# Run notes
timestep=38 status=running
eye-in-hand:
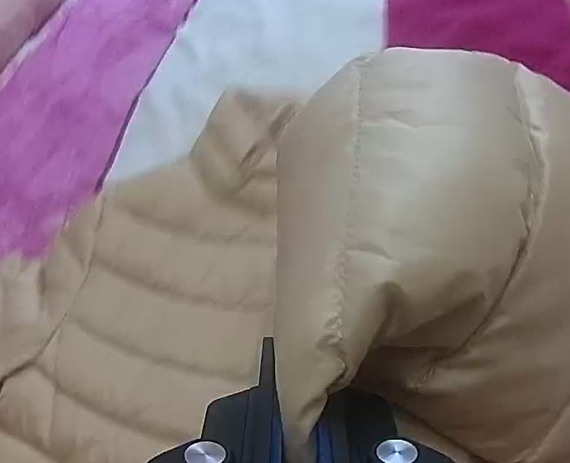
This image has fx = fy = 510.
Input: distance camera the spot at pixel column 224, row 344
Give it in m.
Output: In this image, the depth of the spot at pixel column 224, row 344 is roughly 0.309 m.
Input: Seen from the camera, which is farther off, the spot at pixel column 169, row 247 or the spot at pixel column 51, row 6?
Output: Checking the spot at pixel column 169, row 247 against the spot at pixel column 51, row 6, the farther from the camera turns out to be the spot at pixel column 51, row 6.
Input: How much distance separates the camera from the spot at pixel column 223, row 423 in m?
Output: From the look of it, the spot at pixel column 223, row 423 is 0.088 m from the camera.
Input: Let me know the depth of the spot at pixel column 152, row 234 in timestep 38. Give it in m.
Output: The range from the camera to the spot at pixel column 152, row 234 in timestep 38 is 0.383 m.
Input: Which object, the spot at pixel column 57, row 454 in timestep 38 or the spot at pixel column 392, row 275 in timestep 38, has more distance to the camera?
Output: Out of the spot at pixel column 57, row 454 in timestep 38 and the spot at pixel column 392, row 275 in timestep 38, the one further from the camera is the spot at pixel column 57, row 454 in timestep 38.
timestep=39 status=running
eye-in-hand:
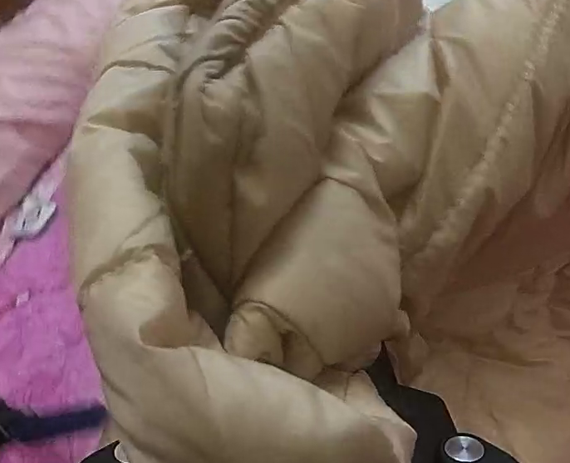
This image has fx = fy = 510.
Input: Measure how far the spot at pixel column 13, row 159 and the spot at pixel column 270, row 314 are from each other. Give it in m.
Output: The real-world distance between the spot at pixel column 13, row 159 and the spot at pixel column 270, row 314 is approximately 0.811 m.
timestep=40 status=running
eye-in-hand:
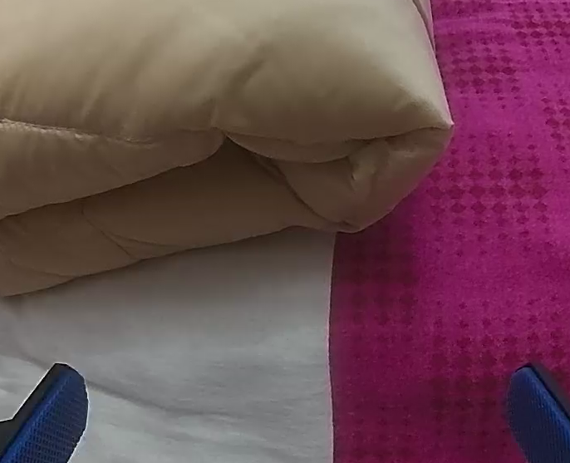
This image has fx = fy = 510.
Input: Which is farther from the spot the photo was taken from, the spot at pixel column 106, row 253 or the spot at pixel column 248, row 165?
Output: As for the spot at pixel column 106, row 253 and the spot at pixel column 248, row 165, the farther away is the spot at pixel column 106, row 253.
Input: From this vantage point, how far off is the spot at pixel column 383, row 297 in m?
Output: The spot at pixel column 383, row 297 appears at a camera distance of 0.140 m.
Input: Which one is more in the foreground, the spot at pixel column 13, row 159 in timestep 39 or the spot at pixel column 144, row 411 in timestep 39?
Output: Between the spot at pixel column 13, row 159 in timestep 39 and the spot at pixel column 144, row 411 in timestep 39, the one that comes first in depth is the spot at pixel column 144, row 411 in timestep 39.
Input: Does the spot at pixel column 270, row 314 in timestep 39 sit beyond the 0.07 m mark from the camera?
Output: Yes.
